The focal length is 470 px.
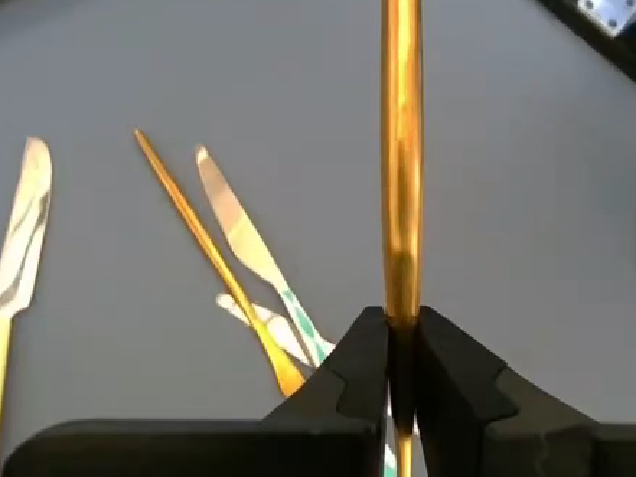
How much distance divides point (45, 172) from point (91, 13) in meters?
0.124

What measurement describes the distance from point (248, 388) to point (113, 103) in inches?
7.64

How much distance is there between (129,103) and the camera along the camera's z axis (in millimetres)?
303

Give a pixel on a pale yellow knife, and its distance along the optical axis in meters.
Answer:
(9, 297), 0.242 meters

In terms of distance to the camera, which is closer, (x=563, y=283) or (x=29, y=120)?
(x=29, y=120)

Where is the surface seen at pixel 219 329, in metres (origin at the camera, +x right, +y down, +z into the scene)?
(-0.053, 0.050, 0.259)

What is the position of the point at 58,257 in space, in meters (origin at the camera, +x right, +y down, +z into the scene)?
(-0.137, 0.010, 0.256)

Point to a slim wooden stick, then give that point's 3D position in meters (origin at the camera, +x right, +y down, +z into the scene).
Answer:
[196, 231], at (-0.069, -0.004, 0.276)

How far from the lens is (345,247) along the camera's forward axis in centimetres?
29.7

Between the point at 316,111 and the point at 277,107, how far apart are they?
28mm

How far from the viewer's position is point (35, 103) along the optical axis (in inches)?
11.37

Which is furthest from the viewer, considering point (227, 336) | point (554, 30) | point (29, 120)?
point (554, 30)

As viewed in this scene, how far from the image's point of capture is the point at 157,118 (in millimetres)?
303

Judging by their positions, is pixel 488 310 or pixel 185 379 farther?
pixel 488 310

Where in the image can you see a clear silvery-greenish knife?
[248, 247]

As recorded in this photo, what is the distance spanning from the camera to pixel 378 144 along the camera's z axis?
33.5 cm

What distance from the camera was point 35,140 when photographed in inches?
10.99

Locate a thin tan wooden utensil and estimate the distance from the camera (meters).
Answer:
(401,153), 0.083 meters

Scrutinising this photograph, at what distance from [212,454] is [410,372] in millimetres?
63

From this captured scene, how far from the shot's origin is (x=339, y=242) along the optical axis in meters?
0.296

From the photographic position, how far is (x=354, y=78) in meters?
0.355
